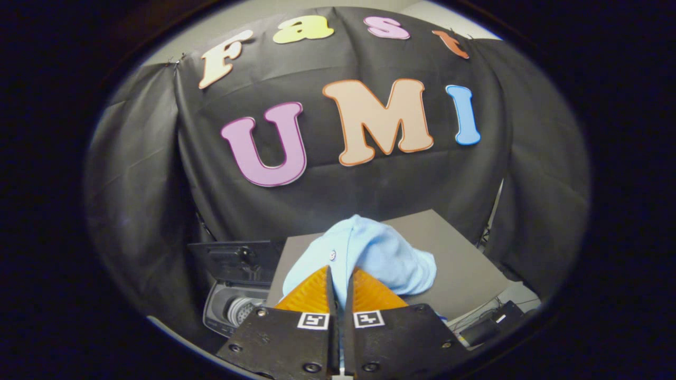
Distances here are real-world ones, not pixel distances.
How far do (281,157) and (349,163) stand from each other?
0.743ft

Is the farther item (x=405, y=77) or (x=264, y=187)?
(x=264, y=187)

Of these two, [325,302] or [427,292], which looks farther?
[427,292]

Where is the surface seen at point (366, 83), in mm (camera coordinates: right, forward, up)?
(76, 425, 405)

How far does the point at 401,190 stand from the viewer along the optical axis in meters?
0.60

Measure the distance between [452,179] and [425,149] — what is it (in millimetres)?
201

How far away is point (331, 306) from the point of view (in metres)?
0.08

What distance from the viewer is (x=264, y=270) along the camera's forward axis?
1.462 feet

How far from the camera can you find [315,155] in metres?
0.54

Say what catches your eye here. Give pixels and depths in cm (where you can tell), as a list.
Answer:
- grey bench [465,264]
- washing machine [237,306]: 42.8 cm
- dark box [494,322]
- light blue shirt [369,253]

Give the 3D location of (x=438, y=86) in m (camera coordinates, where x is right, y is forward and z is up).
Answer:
(0.348, 0.427, 0.458)

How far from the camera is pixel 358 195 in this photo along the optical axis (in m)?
0.60

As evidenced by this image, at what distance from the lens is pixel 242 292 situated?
45.7 cm

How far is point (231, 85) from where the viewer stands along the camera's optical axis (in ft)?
1.28

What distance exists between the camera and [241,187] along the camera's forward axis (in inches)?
22.94

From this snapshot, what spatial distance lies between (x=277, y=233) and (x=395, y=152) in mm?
578

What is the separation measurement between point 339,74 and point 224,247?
0.70 m

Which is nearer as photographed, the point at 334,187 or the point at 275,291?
the point at 275,291
